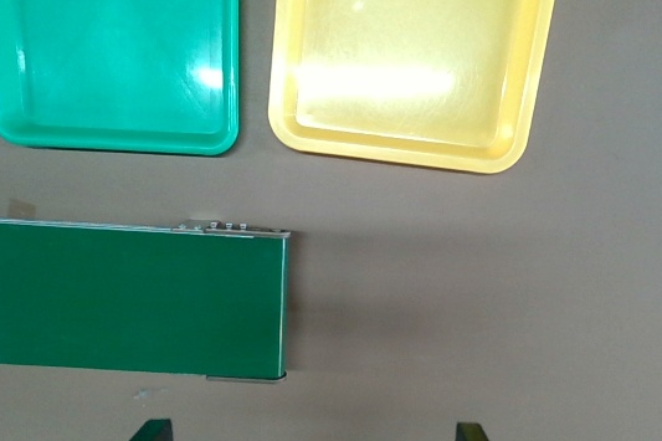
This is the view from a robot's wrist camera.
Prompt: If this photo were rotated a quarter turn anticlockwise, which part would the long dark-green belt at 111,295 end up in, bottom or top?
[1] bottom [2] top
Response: 1

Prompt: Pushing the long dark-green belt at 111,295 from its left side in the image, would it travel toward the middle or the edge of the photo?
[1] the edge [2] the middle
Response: 2

